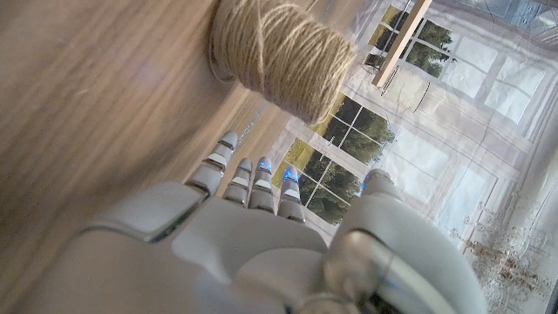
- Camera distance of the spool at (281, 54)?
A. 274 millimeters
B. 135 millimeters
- B
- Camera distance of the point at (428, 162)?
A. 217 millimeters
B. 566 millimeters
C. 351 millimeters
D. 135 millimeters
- B
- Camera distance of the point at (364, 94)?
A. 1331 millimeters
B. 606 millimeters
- B
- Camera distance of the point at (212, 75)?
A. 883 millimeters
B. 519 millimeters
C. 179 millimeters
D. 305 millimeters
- C
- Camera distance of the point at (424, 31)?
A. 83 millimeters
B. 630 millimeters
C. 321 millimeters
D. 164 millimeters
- B
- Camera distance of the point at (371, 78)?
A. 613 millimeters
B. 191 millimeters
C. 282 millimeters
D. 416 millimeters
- A
